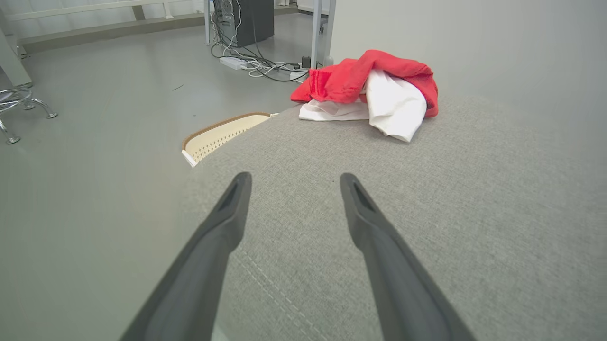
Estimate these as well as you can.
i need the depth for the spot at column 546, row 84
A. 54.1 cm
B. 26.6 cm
A. 54.1 cm

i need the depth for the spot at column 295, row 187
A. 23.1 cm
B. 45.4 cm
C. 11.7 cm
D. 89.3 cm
A. 23.1 cm

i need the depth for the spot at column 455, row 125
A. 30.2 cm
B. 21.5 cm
A. 30.2 cm

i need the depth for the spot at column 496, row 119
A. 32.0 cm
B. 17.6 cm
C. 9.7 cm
A. 32.0 cm

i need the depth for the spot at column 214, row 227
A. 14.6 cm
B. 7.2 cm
B. 7.2 cm

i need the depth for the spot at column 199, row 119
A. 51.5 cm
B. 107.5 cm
B. 107.5 cm

